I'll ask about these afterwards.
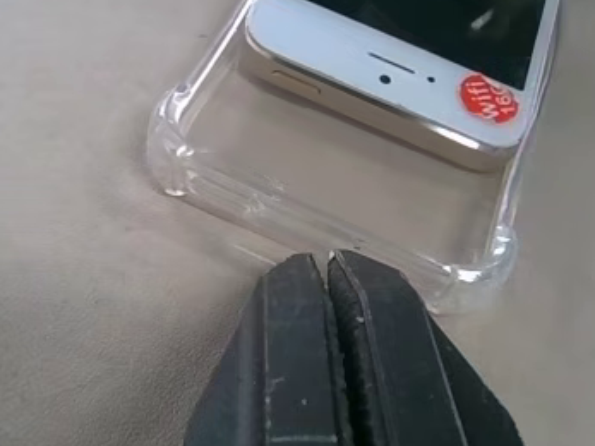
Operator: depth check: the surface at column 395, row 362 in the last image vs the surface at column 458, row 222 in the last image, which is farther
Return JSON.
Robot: {"result": "surface at column 458, row 222 in the last image"}
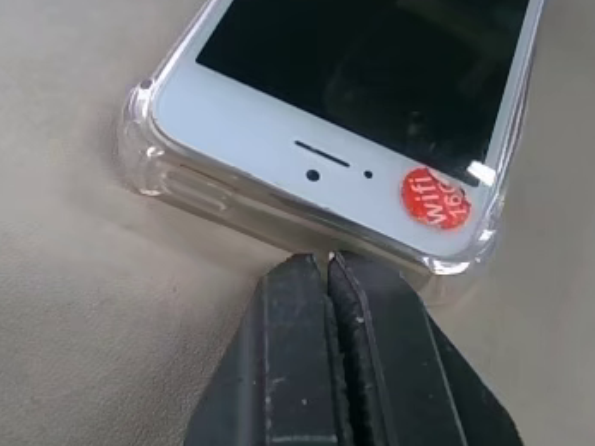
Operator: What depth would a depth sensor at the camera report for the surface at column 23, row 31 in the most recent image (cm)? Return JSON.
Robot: {"result_cm": 12.0}
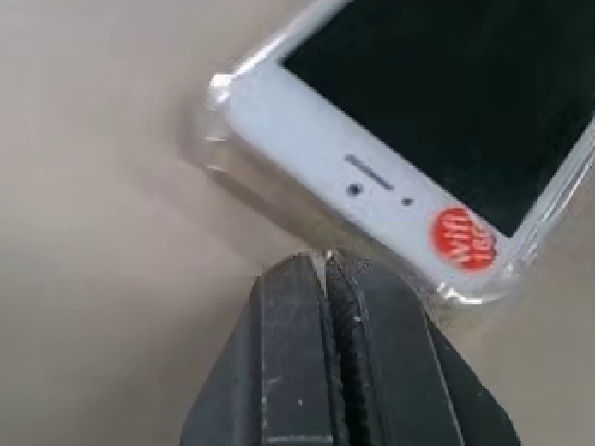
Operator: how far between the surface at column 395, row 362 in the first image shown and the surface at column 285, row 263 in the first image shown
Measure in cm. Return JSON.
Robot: {"result_cm": 4.1}
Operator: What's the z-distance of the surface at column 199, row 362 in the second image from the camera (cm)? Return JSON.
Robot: {"result_cm": 9.7}
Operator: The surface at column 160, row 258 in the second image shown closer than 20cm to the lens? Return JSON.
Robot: {"result": true}
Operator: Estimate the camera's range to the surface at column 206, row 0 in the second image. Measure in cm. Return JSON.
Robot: {"result_cm": 13.4}
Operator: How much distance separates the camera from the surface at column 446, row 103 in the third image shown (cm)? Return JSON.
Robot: {"result_cm": 13.2}
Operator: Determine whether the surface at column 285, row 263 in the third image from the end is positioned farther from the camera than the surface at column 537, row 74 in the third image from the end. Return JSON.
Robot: {"result": false}
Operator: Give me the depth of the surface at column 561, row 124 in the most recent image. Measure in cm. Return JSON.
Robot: {"result_cm": 13.7}
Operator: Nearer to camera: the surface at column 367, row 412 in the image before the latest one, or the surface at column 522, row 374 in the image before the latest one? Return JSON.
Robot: {"result": "surface at column 367, row 412 in the image before the latest one"}
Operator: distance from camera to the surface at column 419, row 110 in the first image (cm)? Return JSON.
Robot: {"result_cm": 12.1}
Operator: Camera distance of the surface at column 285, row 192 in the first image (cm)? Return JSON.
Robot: {"result_cm": 12.6}
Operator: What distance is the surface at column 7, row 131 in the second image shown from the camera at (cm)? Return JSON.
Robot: {"result_cm": 10.9}
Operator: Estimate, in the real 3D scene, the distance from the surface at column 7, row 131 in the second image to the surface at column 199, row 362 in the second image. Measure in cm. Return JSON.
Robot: {"result_cm": 5.0}
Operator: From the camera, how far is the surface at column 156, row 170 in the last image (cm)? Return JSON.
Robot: {"result_cm": 11.6}
